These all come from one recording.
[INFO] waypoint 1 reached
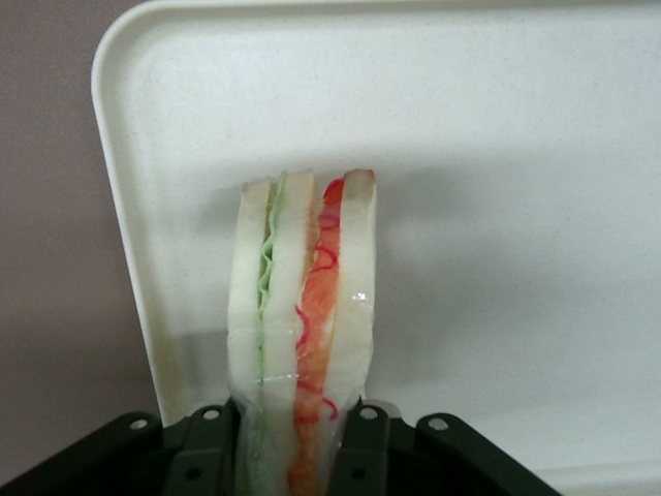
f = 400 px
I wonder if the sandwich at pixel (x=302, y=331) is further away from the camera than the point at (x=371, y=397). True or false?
False.
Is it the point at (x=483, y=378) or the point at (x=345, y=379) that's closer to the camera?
The point at (x=345, y=379).
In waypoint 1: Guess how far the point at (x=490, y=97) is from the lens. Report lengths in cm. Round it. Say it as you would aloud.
Seventeen centimetres.
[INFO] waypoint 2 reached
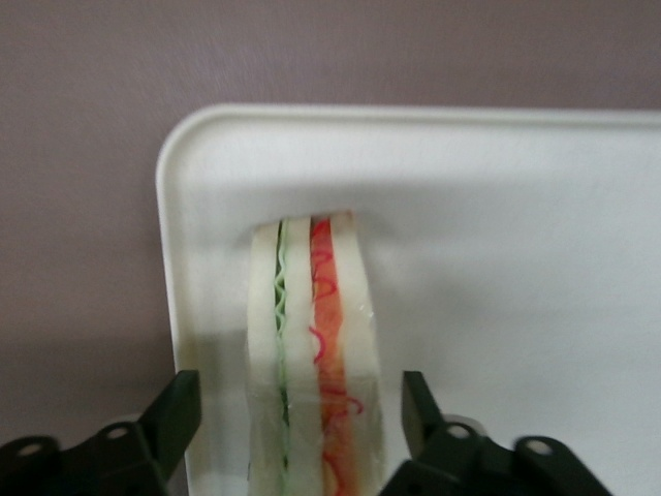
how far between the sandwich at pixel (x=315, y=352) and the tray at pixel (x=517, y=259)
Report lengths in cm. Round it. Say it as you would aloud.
Twelve centimetres.
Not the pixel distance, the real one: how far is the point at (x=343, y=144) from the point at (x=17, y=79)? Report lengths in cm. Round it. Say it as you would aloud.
Fourteen centimetres.
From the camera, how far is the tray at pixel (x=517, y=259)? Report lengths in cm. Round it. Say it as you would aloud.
Twenty centimetres.
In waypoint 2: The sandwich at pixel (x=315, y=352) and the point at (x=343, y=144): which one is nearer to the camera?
The sandwich at pixel (x=315, y=352).
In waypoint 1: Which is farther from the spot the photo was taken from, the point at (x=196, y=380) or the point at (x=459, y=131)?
The point at (x=196, y=380).
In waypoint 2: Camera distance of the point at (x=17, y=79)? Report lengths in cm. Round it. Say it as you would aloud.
Seventeen centimetres.
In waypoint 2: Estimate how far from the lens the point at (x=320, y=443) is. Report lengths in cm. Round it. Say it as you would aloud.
Fourteen centimetres.
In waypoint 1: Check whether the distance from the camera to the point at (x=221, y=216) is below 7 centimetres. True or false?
False.
